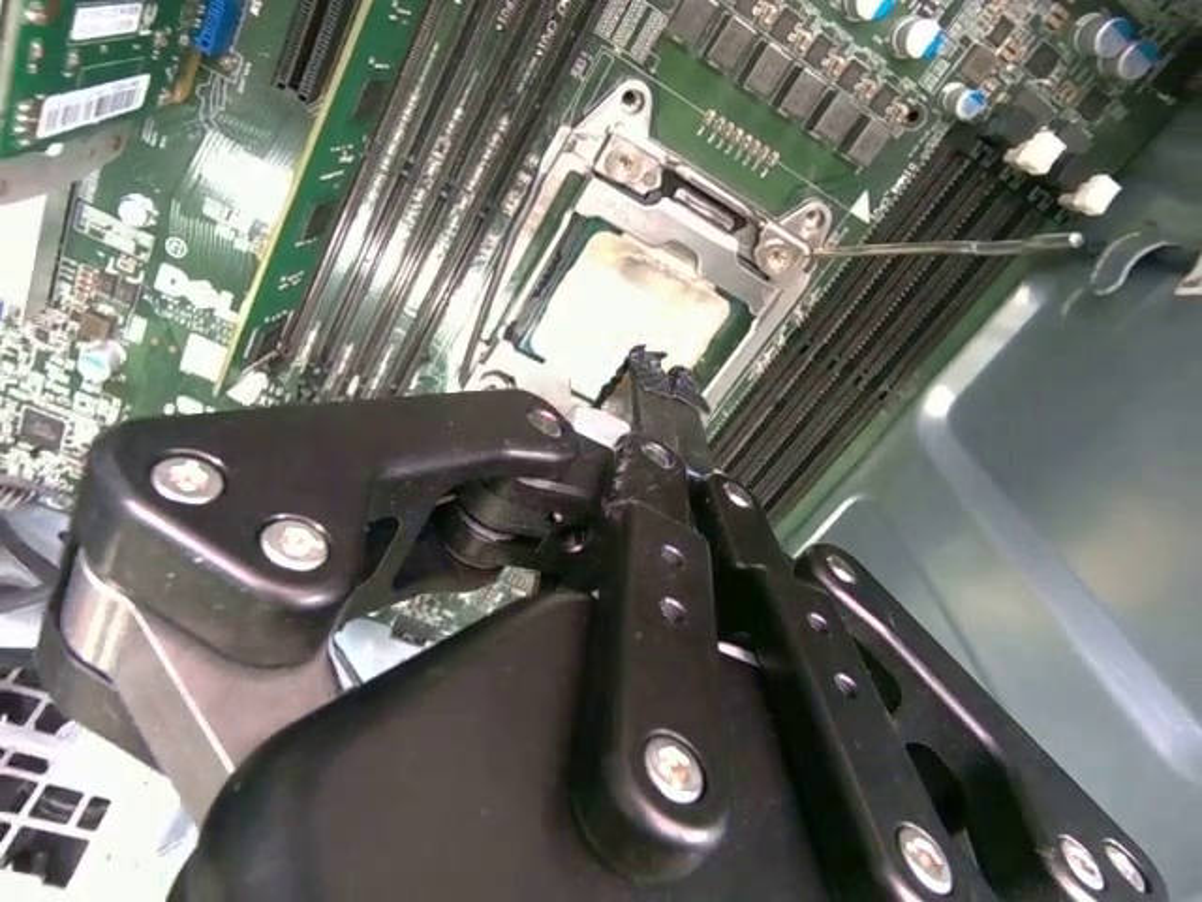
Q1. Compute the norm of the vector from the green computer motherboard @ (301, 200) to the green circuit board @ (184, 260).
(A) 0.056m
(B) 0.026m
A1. (A)

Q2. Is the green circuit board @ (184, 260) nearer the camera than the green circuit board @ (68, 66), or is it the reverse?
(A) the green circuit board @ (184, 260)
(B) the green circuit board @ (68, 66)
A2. (B)

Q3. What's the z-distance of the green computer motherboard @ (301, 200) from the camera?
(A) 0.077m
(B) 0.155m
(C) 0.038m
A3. (B)

